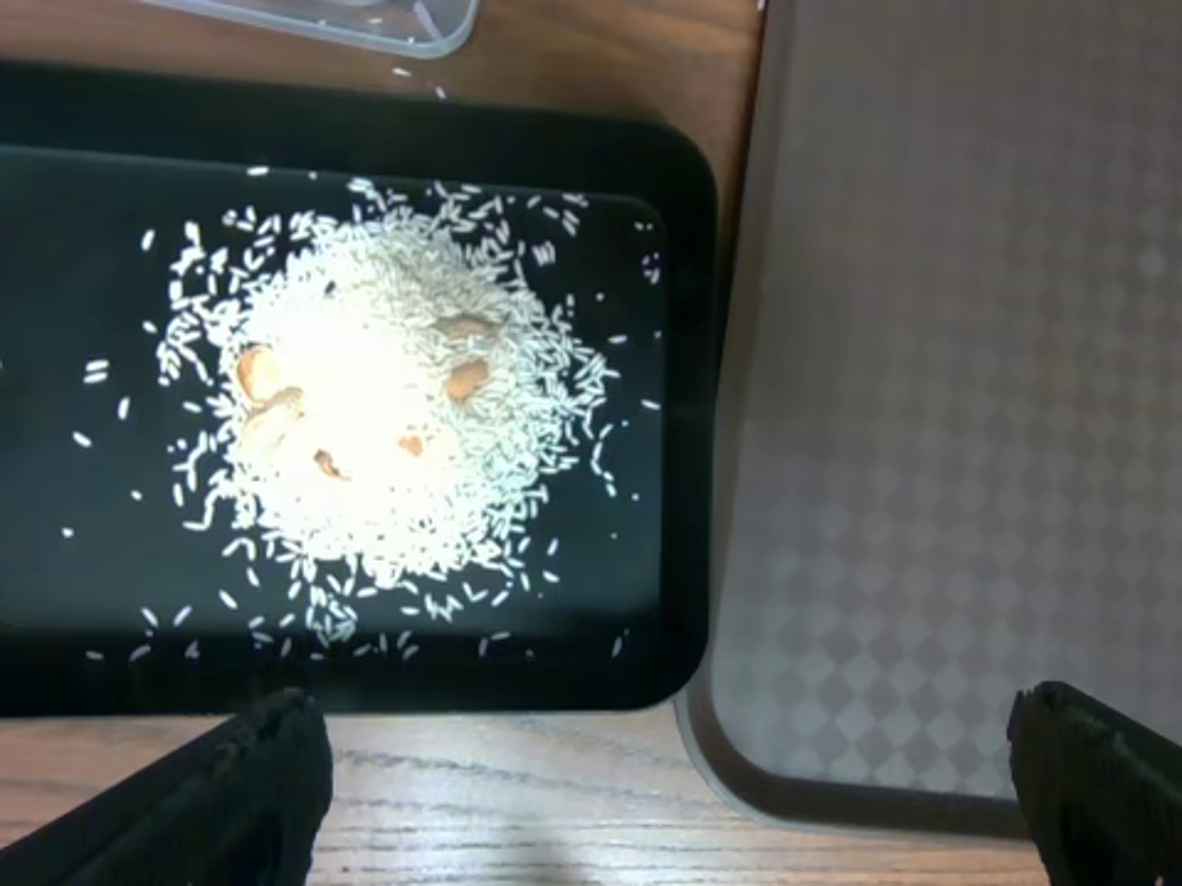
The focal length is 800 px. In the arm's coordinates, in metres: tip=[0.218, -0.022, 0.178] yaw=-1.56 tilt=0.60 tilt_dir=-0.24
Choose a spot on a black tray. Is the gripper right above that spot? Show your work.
Black tray: pixel (35, 161)
Spot straight below the gripper: (569, 607)
Error right in the picture ≈ -0.180 m
Error up in the picture ≈ 0.145 m
Picture right, in the arm's axes = (cos(yaw), sin(yaw)) = (cos(-1.56), sin(-1.56)) = (0.011, -1.000)
Picture up, in the arm's axes = (-sin(yaw), cos(yaw)) = (1.000, 0.011)
Move = error right × picture right + error up × picture up = -0.180 × (0.011, -1.000) + 0.145 × (1.000, 0.011) = (0.143, 0.182) m
Goal = tip + move = (0.218, -0.022) + (0.143, 0.182) = (0.361, 0.160) m
Length of the move = √(0.143² + 0.182²) = 0.231 m
Lined up (within 0.02 m)? 0.231 ≥ 0.02, so no
